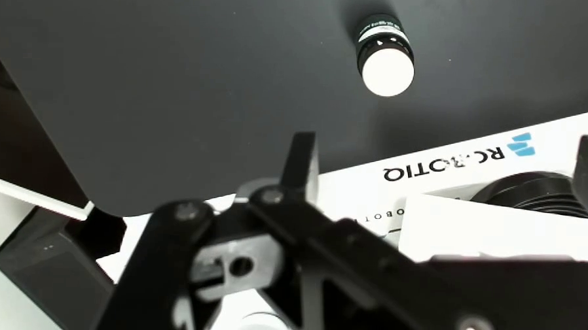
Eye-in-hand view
Question: Can I get the width of the cap at <387, 72>?
1: 2 centimeters
2: 1 centimeter
3: 5 centimeters
4: 3 centimeters
Answer: 3

